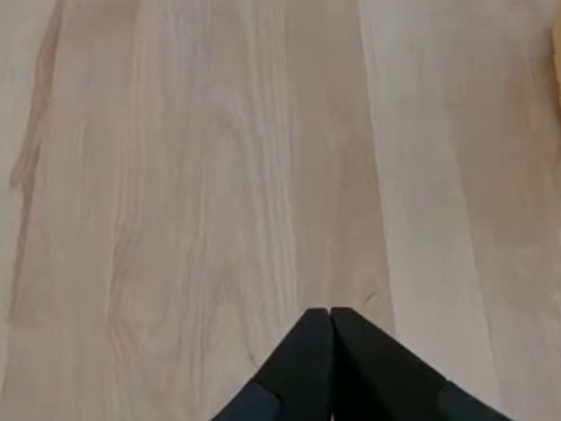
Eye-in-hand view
Input: What's the camera's distance to pixel (x=519, y=116)? (Unit: centimetres)
Output: Pixel (x=519, y=116) sits about 33.6 centimetres away.
Input: Can you tell how far pixel (x=386, y=93) is from the camera? (Unit: centimetres)
Output: It's roughly 33.9 centimetres from the lens.
Input: Depth reading at pixel (x=51, y=174)? (Unit: centimetres)
Output: I'd estimate 30.6 centimetres.
Input: Any idea how far pixel (x=149, y=93) is from pixel (x=440, y=142)? (Unit: centimetres)
Output: Around 17.0 centimetres, point to point.
Input: From the camera's point of view, which is nearer: pixel (x=149, y=93) or pixel (x=23, y=255)?
Output: That's pixel (x=23, y=255).
Input: how far is it pixel (x=386, y=93) to pixel (x=23, y=255)
(Unit: centimetres)
Output: It's about 22.0 centimetres.
Input: dist pixel (x=519, y=116) to pixel (x=302, y=220)? (Unit: centimetres)
Output: roughly 14.6 centimetres
